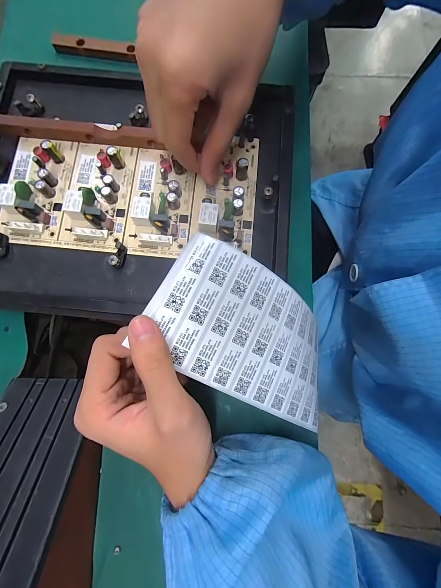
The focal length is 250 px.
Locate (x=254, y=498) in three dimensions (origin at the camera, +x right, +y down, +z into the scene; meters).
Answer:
(0.019, 0.120, 0.150)

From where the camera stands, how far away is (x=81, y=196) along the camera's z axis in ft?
0.68

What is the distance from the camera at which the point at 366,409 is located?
0.26 m

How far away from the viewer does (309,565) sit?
0.605 ft

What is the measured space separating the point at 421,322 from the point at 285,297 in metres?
0.10

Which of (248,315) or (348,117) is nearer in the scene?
(248,315)

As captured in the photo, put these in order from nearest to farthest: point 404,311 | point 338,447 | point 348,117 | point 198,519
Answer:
point 198,519 < point 404,311 < point 338,447 < point 348,117

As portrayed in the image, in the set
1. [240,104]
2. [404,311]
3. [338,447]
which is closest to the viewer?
[240,104]

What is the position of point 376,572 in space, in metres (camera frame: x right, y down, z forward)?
(0.128, 0.230, 0.215)

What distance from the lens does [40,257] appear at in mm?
213

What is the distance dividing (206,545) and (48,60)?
460 millimetres

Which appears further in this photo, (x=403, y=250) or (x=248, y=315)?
(x=403, y=250)

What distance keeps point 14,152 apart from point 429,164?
36.6cm

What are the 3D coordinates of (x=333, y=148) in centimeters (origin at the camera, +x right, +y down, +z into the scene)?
(46.9, -61.2, 108.4)

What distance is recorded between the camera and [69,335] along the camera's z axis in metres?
0.24

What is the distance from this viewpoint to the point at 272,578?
0.17m

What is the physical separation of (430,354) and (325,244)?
0.740ft

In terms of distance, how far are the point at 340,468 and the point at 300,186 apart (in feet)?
3.21

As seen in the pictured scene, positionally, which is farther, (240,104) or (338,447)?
(338,447)

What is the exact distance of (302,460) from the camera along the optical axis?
0.18 metres

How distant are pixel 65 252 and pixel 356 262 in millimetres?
293

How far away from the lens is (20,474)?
0.552 feet

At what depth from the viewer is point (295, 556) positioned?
0.595ft
